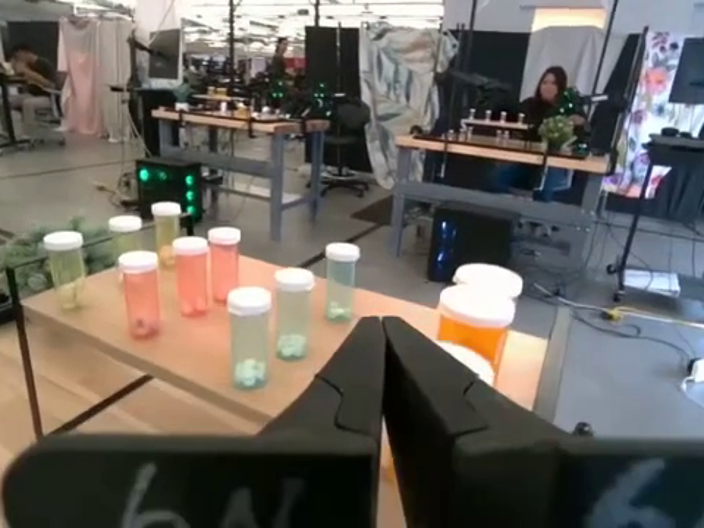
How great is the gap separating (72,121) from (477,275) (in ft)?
19.796

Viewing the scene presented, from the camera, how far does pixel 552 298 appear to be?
9.695ft

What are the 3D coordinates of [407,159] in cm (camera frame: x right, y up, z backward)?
(38.2, 74.0, -333.7)

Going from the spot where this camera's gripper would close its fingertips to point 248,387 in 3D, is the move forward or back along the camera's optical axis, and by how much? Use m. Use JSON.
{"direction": "forward", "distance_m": 0.200}

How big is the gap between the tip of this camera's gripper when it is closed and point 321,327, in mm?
288

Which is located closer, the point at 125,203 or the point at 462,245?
the point at 462,245

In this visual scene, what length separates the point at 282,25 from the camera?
4441 millimetres

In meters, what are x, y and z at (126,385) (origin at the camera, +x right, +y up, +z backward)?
(-0.259, -0.139, -0.529)

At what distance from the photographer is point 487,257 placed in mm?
2999

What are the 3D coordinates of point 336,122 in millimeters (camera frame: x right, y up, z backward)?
(-138, 1219, -4047)

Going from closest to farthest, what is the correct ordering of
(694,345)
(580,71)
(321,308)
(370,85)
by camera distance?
(321,308), (694,345), (580,71), (370,85)

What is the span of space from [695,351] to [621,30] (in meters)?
3.249

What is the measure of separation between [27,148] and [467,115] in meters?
4.942

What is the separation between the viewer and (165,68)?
374.5cm

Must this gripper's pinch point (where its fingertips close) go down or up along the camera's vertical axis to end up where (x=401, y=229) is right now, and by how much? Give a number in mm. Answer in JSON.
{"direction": "up", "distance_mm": 266}

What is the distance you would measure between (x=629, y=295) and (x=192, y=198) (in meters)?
3.196

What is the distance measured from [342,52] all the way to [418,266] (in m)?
2.341

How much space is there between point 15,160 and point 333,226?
3587 mm

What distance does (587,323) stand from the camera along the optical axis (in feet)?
9.014

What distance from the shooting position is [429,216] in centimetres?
348.5

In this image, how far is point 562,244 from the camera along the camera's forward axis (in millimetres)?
3399

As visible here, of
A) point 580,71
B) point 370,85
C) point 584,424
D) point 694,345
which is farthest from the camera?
point 370,85

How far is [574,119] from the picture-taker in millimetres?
3113

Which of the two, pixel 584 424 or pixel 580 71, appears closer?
pixel 584 424

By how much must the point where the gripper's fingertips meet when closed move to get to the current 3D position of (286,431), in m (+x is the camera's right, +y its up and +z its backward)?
(-0.014, -0.002, 0.052)

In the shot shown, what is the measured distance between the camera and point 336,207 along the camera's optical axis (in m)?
4.419

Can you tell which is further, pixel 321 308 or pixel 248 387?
pixel 321 308
